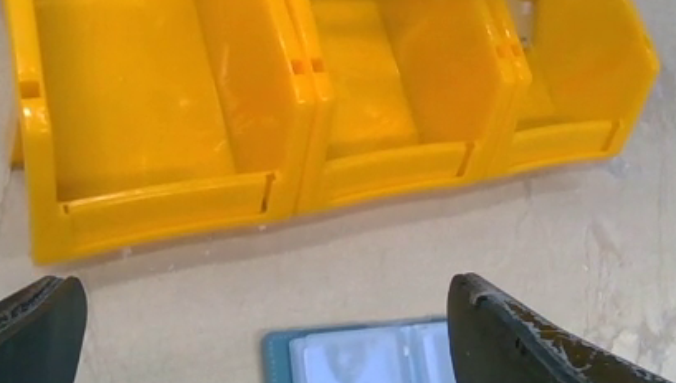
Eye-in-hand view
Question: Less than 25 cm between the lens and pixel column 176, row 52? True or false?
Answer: false

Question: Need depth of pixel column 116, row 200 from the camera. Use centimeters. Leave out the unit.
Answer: 28.6

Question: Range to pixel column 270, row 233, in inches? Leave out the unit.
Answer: 14.4

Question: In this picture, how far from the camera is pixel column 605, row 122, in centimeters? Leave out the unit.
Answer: 44.4

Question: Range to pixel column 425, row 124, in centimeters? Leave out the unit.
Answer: 42.1

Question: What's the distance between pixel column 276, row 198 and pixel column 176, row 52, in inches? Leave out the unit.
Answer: 4.0

